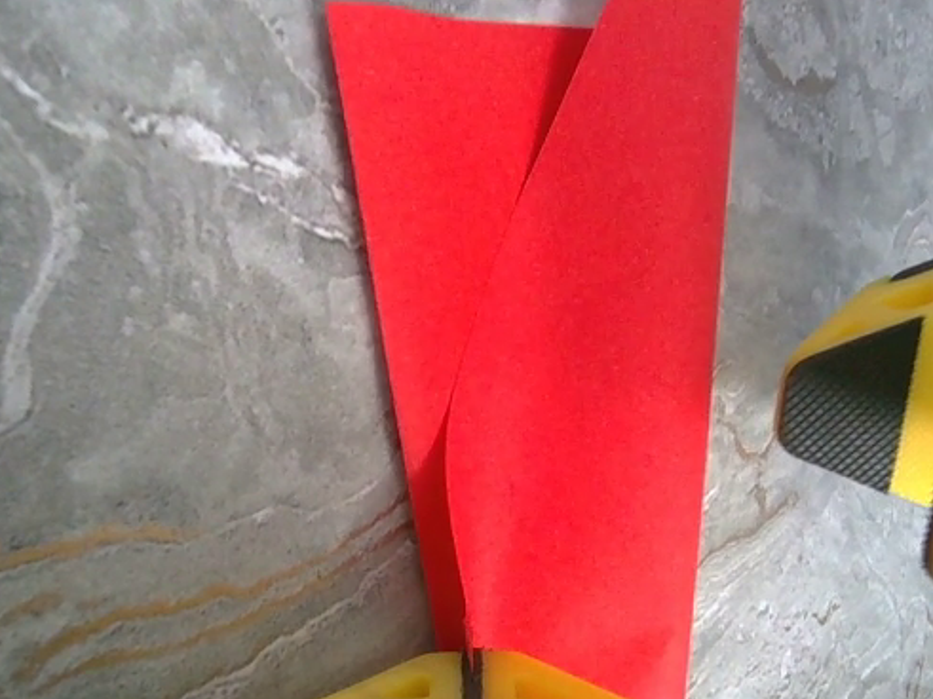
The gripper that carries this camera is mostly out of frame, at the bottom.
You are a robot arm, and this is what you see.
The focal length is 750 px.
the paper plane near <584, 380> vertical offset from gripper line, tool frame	Up 3.0 centimetres
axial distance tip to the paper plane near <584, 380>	3.1 centimetres
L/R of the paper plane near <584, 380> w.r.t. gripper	Right
